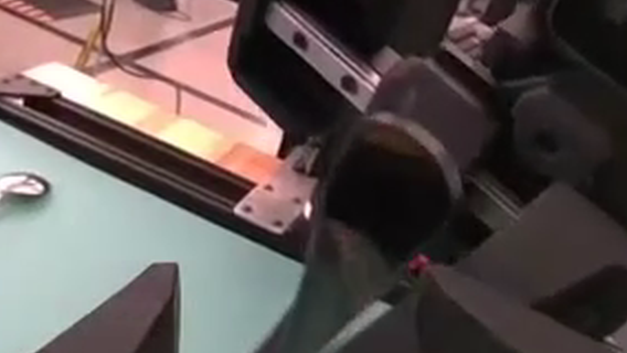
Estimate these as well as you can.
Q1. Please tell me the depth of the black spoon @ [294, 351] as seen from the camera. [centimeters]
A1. Approximately 13.9 cm.

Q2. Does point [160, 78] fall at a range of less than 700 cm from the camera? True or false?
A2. True

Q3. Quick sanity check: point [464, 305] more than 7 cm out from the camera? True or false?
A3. True

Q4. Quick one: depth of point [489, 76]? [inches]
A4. Somewhere near 7.0 in.

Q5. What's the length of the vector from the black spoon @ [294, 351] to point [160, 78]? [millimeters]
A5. About 2951 mm apart.

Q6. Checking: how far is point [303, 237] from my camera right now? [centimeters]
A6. The depth is 63.0 cm.

